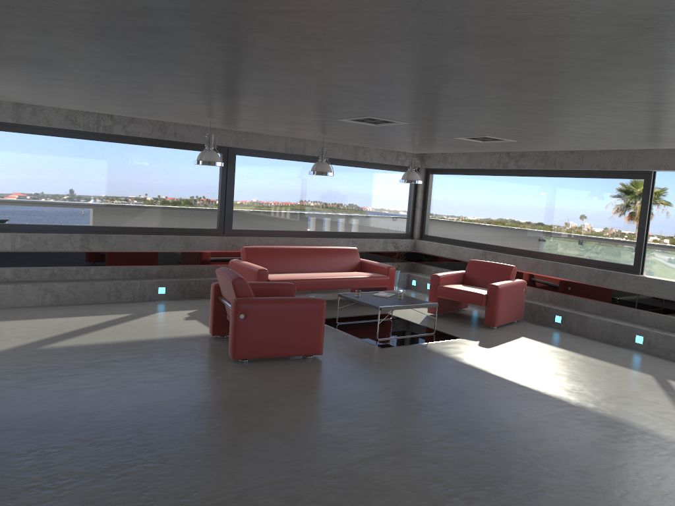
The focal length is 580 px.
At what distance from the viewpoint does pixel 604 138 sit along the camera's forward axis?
6.44 meters

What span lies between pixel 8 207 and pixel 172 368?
4132 millimetres

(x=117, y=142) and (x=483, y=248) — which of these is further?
(x=483, y=248)

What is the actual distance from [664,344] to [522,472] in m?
4.68

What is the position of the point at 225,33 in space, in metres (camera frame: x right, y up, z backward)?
(-0.59, 1.16, -3.07)

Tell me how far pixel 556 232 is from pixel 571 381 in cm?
393

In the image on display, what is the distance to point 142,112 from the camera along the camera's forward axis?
710 cm

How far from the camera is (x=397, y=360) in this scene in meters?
6.62

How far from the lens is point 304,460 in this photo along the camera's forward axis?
4033 millimetres

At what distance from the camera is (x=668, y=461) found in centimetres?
444

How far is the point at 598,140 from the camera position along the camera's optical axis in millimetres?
6652

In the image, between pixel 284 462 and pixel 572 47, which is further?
pixel 284 462

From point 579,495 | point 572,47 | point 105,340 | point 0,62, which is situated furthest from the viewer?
point 105,340

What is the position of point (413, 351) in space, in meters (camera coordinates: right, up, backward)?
(0.92, -1.19, -7.07)

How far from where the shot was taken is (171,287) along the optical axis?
9.06m

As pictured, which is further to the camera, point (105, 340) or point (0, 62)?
point (105, 340)

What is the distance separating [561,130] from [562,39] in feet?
11.5

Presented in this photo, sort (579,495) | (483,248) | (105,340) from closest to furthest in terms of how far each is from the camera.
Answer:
1. (579,495)
2. (105,340)
3. (483,248)

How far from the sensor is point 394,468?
158 inches

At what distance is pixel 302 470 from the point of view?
3881mm

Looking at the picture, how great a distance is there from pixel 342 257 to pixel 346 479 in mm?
6525

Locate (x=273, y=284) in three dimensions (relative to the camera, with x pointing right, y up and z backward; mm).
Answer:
(-785, -386, -7213)

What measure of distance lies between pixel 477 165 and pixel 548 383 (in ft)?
18.1
